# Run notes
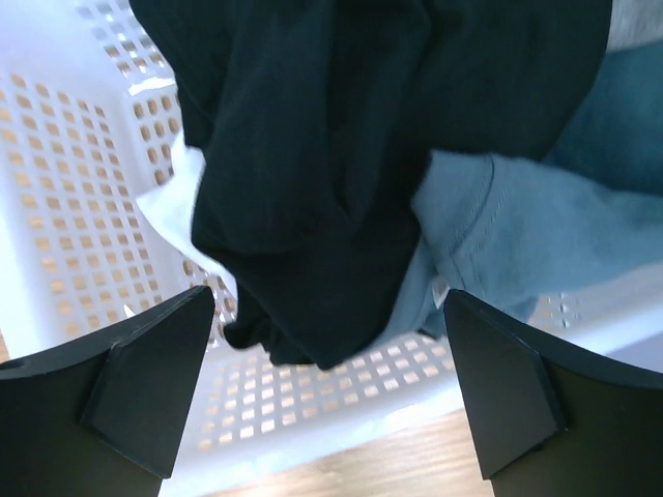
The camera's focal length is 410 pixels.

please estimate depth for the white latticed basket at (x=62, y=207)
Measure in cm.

~19.9 centimeters.

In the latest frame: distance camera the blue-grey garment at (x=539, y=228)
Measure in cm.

~16.9 centimeters.

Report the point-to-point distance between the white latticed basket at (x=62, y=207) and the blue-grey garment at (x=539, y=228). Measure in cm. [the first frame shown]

~22.3 centimeters.

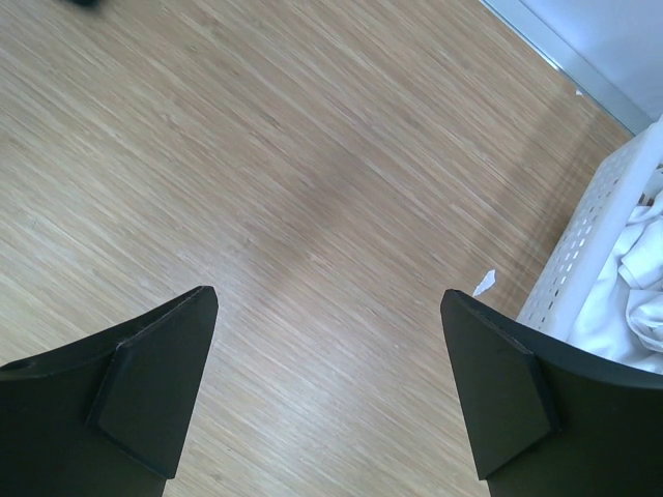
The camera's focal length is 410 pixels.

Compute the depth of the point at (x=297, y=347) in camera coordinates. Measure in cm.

~33.5 centimeters.

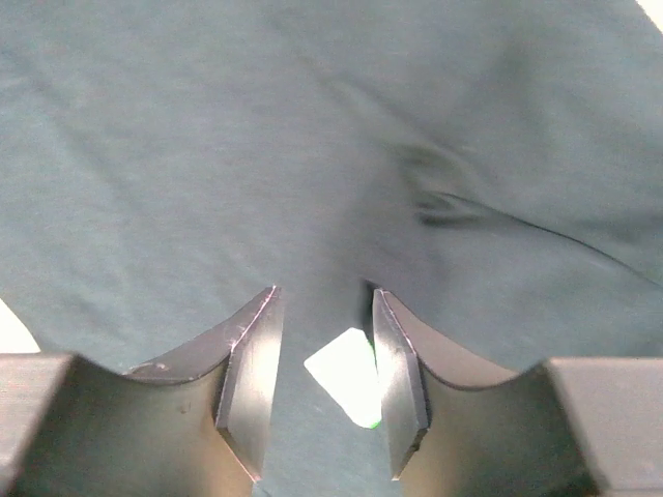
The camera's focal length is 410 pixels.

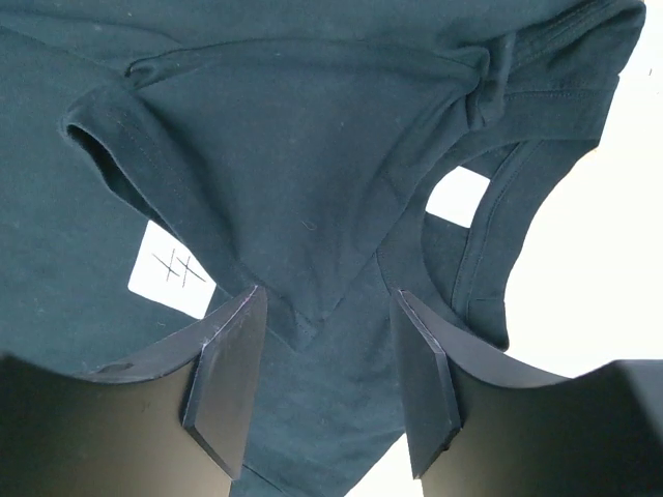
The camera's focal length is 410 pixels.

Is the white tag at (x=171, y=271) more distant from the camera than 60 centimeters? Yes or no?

No.

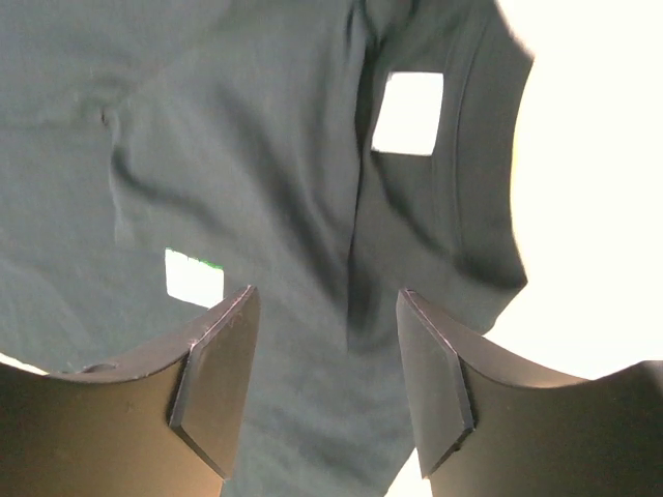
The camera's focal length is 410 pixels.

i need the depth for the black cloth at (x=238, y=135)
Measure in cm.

~22.8 centimeters.

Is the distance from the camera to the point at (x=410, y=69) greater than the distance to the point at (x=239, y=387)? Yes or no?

Yes.

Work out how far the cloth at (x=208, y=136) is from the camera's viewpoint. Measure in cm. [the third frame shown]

~21.3 centimeters.

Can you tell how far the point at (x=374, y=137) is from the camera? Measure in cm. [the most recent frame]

~19.6 centimeters.

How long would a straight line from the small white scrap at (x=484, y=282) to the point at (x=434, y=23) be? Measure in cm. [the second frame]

~22.6 centimeters.

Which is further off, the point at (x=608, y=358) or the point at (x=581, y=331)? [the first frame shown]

The point at (x=581, y=331).

